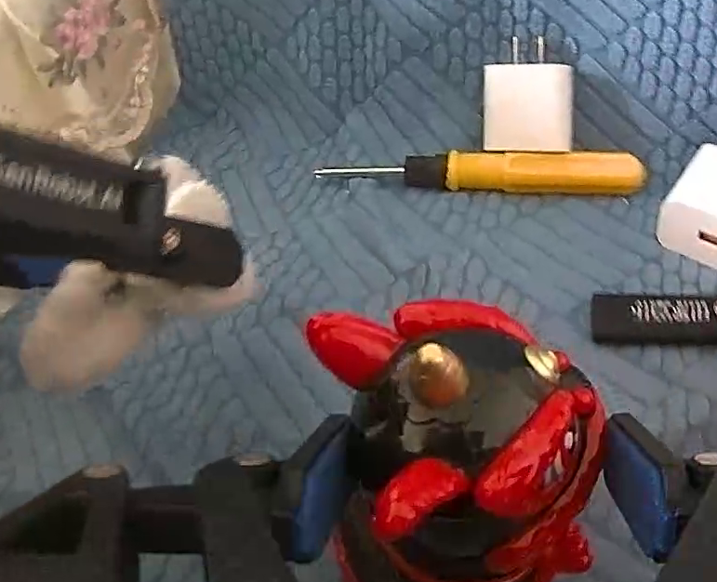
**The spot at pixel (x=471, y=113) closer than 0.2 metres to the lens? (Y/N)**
N

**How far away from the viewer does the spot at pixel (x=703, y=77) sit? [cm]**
24.9

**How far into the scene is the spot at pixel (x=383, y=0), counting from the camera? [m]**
0.296

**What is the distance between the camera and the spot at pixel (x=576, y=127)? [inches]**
11.6

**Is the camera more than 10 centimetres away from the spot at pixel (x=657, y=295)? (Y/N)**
Y

